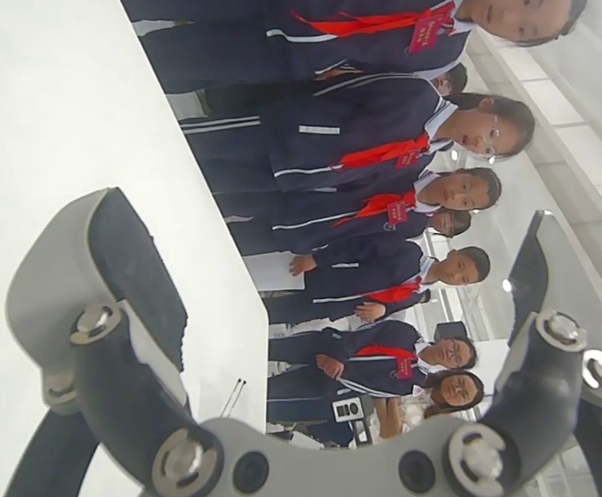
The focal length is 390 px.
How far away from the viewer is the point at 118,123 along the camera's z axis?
371mm

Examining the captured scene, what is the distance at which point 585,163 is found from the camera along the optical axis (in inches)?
110.92

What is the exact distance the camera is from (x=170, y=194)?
0.51 m

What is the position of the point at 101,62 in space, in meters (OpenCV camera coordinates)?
(-0.182, -0.172, 0.336)

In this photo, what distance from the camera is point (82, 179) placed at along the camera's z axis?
323 millimetres

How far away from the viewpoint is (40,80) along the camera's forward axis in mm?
264

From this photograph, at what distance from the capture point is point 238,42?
0.72m

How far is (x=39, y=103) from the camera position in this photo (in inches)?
10.50

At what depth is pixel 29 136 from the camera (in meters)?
0.26

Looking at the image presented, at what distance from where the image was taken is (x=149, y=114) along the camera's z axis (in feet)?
1.44
